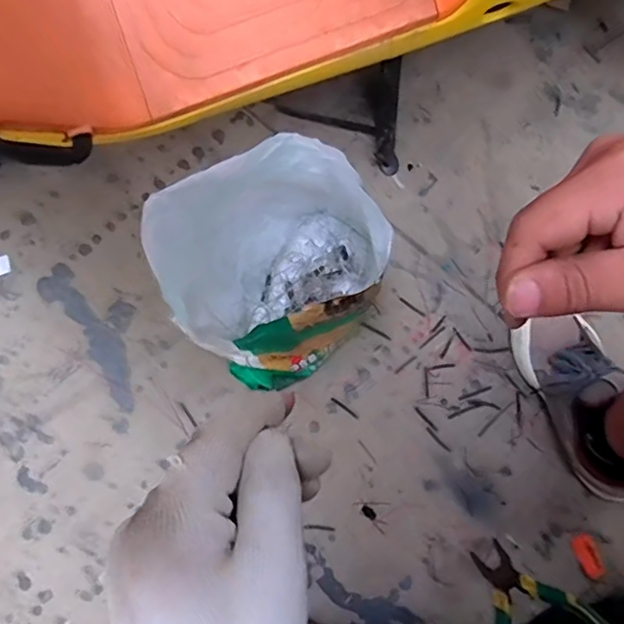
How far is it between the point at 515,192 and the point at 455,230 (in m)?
0.11

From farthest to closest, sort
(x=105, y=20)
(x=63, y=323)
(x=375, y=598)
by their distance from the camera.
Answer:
(x=63, y=323)
(x=375, y=598)
(x=105, y=20)

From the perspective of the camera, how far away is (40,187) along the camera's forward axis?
85.7 centimetres

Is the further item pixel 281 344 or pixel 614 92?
pixel 614 92

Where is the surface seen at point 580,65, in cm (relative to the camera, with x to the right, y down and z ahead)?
(41.1, -37.8, 85.7)

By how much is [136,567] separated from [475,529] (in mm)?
612

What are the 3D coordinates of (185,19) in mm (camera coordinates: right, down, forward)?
(-132, -308, 613)

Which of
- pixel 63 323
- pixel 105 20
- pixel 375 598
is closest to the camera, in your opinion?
pixel 105 20

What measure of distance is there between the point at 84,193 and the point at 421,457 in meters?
0.60

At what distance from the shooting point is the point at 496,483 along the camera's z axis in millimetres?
733

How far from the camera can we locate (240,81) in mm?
637

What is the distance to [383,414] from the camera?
2.488 feet

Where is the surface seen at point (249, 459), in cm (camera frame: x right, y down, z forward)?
(-2.6, 6.2, 24.4)

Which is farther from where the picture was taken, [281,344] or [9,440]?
[9,440]

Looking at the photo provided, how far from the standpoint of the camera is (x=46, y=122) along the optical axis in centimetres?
51.7

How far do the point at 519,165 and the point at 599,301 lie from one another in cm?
66.9

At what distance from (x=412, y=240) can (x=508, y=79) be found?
300 millimetres

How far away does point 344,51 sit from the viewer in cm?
62.9

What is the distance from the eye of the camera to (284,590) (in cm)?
20.9

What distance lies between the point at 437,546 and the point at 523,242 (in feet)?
1.94

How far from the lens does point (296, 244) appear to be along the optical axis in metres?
0.80

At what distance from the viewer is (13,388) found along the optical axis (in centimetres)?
79.1
